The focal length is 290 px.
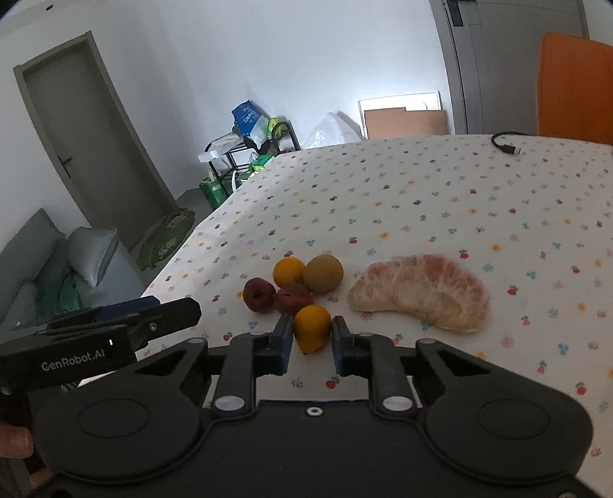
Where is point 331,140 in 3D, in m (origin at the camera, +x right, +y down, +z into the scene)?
(0.090, -0.599, 1.434)

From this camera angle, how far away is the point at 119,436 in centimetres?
3.8

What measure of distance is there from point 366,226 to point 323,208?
2.40 inches

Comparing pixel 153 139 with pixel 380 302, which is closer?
pixel 380 302

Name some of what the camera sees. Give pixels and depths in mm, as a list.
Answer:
- flower-print tablecloth [421,199]: 249 mm

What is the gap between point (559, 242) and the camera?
0.156 meters

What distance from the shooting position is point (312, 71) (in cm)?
141.4

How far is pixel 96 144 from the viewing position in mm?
1766

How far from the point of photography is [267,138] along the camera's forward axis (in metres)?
1.653

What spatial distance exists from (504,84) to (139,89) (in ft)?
8.833

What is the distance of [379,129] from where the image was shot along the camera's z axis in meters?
1.453

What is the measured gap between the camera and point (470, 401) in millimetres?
52

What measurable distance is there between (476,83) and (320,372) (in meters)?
1.556

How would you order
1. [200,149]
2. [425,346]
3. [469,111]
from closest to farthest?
1. [425,346]
2. [469,111]
3. [200,149]

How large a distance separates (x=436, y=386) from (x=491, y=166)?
276 mm

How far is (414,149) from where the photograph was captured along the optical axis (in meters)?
0.330

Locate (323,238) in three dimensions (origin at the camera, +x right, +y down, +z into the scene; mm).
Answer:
(8, -13, 248)

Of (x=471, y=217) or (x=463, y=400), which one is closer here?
(x=463, y=400)
